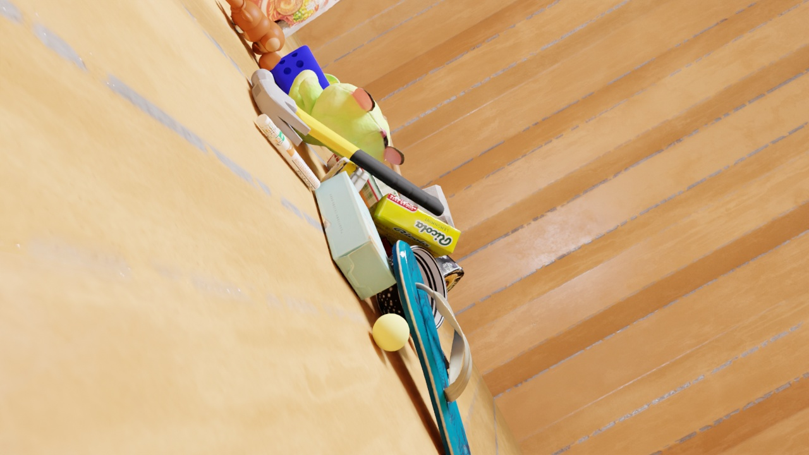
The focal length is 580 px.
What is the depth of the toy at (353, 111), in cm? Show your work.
Edges: (293, 81), (403, 154)
Physical size: about 20.2 cm
Apparent size = sqrt((403 - 293)^2 + (154 - 81)^2) = 132 px
Depth = focal length * physical size / apparent size = 580 * 20.2 / 132 = 88.8 cm
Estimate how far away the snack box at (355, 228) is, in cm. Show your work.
Edges: (327, 180), (376, 294)
Physical size: about 15.6 cm
Apparent size = sqrt((376 - 327)^2 + (294 - 180)^2) = 124 px
Depth = focal length * physical size / apparent size = 580 * 15.6 / 124 = 73.0 cm
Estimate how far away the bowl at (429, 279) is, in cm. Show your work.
Edges: (421, 247), (402, 316)
Physical size: about 9.9 cm
Apparent size = sqrt((421 - 402)^2 + (316 - 247)^2) = 72 px
Depth = focal length * physical size / apparent size = 580 * 9.9 / 72 = 79.8 cm
